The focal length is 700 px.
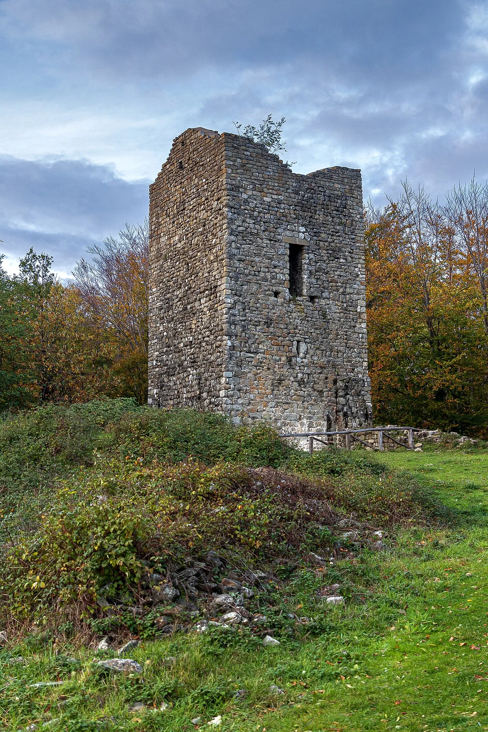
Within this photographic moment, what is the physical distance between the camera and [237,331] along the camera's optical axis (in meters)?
17.0

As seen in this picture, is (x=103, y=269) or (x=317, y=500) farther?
(x=103, y=269)

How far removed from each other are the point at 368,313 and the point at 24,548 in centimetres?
2341

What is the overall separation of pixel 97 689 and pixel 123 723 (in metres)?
0.50

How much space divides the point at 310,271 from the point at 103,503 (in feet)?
41.4

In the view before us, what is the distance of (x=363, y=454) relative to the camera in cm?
1460

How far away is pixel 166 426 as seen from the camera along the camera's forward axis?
12.2 m

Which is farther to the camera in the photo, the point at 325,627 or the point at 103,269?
the point at 103,269

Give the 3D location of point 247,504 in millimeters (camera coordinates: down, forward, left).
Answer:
(1633, 8196, -48)

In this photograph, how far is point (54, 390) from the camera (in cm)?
2310

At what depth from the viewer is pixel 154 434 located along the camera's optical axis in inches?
454

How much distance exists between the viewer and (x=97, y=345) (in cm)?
2521

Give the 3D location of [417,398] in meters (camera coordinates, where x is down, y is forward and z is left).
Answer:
(1.31, 27.47, -6.91)

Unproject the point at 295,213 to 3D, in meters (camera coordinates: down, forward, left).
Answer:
(-4.03, 18.33, -1.35)

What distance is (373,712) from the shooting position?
174 inches

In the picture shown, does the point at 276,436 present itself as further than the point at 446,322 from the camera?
No

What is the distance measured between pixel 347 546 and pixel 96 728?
15.9 feet

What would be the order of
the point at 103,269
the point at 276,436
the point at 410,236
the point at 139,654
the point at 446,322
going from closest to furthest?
the point at 139,654
the point at 276,436
the point at 446,322
the point at 410,236
the point at 103,269

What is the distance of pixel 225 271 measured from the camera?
56.0 feet

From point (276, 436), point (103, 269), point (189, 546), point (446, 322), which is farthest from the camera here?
point (103, 269)

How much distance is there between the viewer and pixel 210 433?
12488 millimetres

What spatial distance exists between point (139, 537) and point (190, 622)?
3.09 feet

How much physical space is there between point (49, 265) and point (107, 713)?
2963cm
